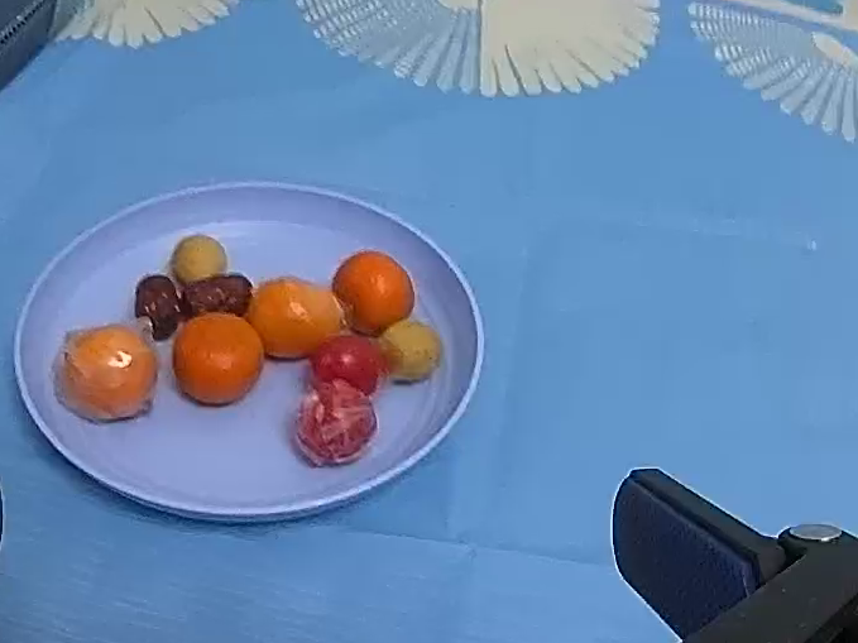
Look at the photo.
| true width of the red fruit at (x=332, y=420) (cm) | 3.1 |
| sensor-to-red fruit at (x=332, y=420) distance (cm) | 35.6 |
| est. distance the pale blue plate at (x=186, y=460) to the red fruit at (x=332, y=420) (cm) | 6.2 |
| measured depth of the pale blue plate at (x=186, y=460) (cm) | 36.8 |
